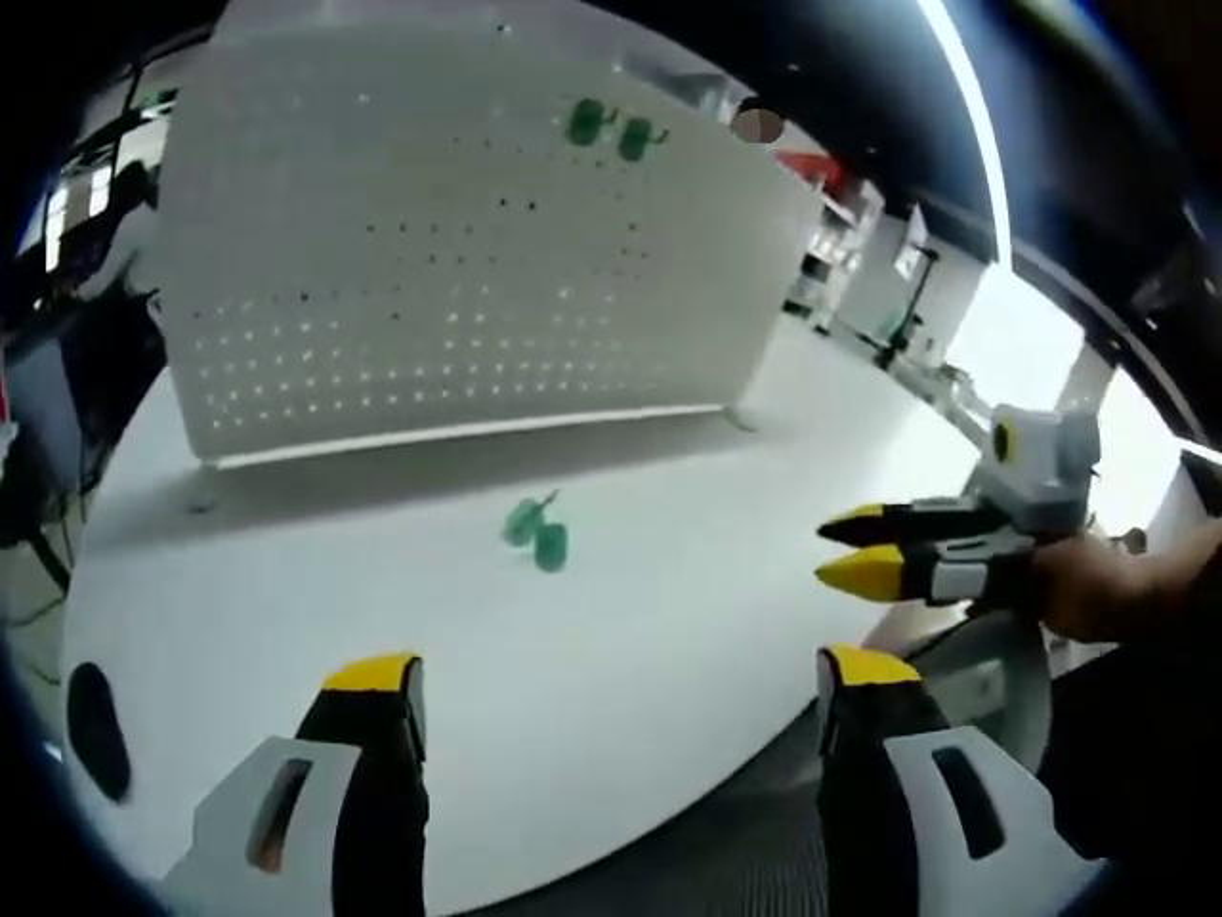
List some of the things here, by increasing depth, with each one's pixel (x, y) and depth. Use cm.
- green plastic hook: [587, 119], 24.1 cm
- green plastic hook: [636, 138], 27.3 cm
- green plastic hook: [526, 520], 32.6 cm

